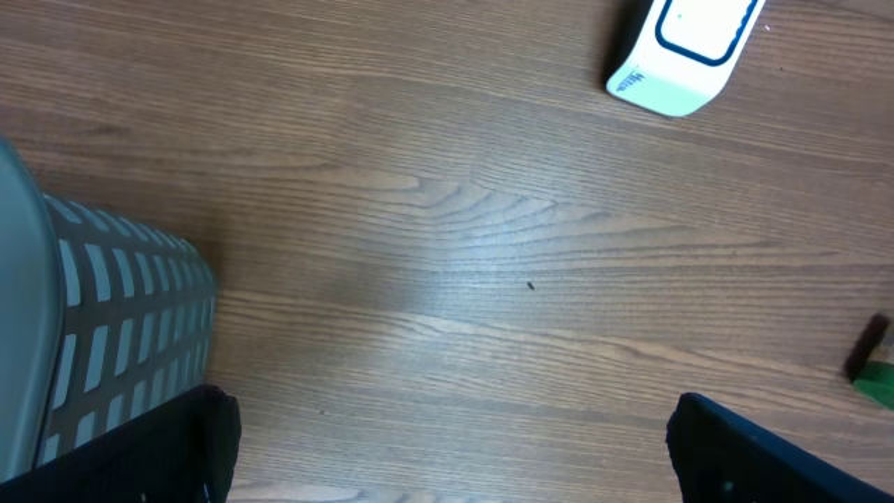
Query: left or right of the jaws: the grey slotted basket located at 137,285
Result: Left
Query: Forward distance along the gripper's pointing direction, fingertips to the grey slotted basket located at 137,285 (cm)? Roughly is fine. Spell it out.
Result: Twelve centimetres
